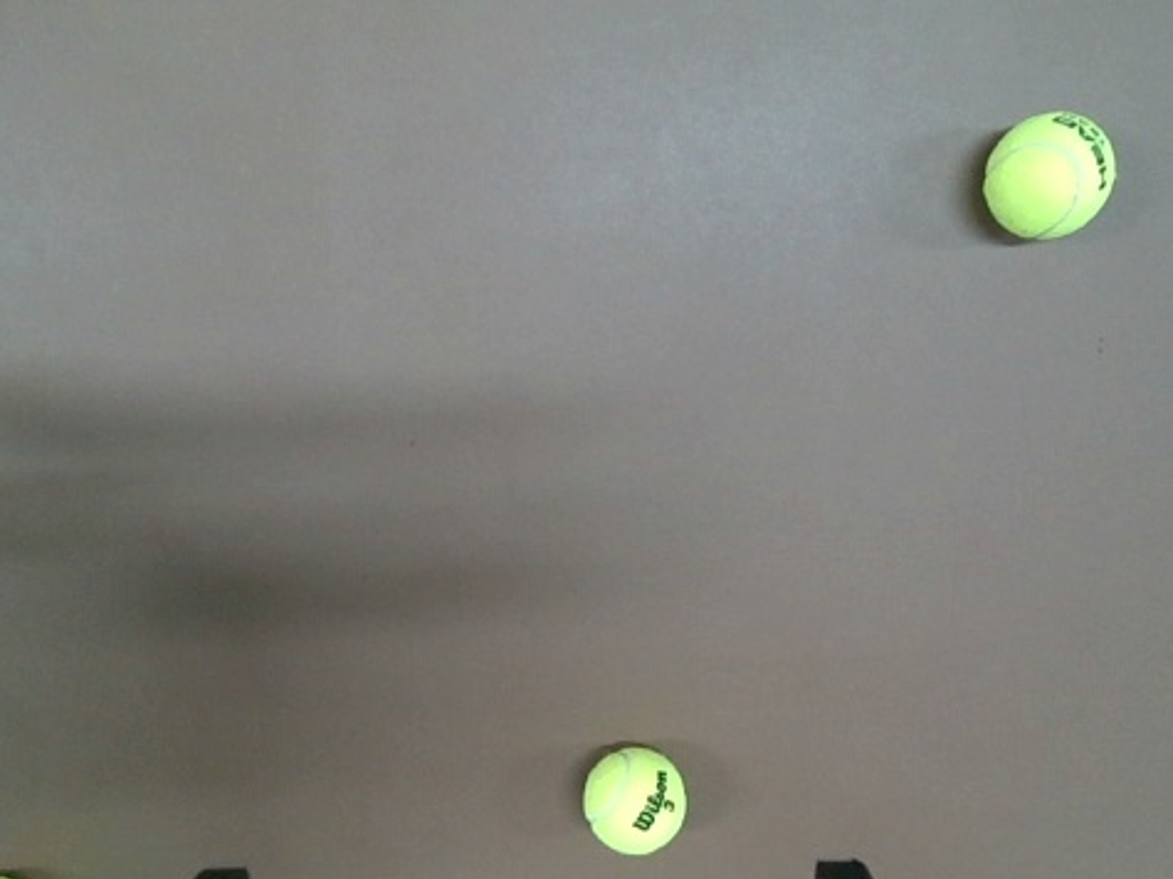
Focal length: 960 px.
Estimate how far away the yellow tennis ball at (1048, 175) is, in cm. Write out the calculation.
True span ≈ 6.6 cm
Edges: (986, 175), (1114, 175)
Span in pixels = 1114 - 986 = 128 px
Depth = focal length * true span / span in pixels = 960 * 6.6 / 128 = 49.5 cm
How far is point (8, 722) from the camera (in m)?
0.654
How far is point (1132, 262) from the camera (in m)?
0.576
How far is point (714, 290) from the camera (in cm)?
57.9
